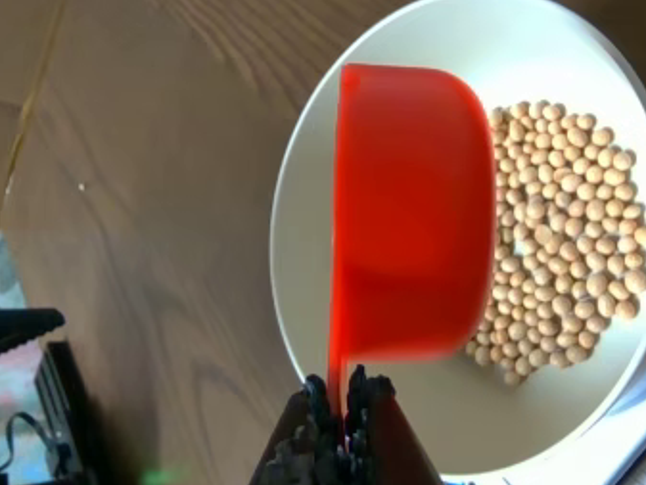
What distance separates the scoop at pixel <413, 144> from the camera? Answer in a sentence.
It's roughly 9.9 centimeters from the lens.
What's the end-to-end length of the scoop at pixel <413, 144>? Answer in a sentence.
It's about 5.0 centimeters long.
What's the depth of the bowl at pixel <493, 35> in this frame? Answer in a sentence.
I'd say 23.0 centimeters.
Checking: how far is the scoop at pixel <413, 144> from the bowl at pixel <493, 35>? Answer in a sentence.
I'd say 15.0 centimeters.
